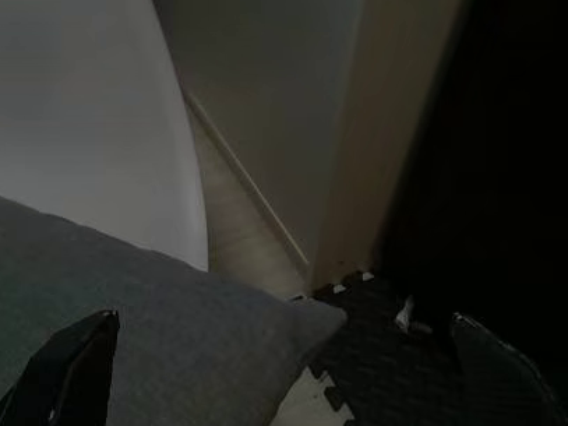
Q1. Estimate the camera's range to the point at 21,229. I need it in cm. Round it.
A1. 35 centimetres

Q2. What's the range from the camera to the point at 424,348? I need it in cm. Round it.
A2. 80 centimetres

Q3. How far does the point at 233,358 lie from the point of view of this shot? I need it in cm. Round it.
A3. 30 centimetres

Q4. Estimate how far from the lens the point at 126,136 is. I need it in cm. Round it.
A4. 47 centimetres

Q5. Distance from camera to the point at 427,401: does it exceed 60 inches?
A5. no

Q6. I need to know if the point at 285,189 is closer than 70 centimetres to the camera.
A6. no

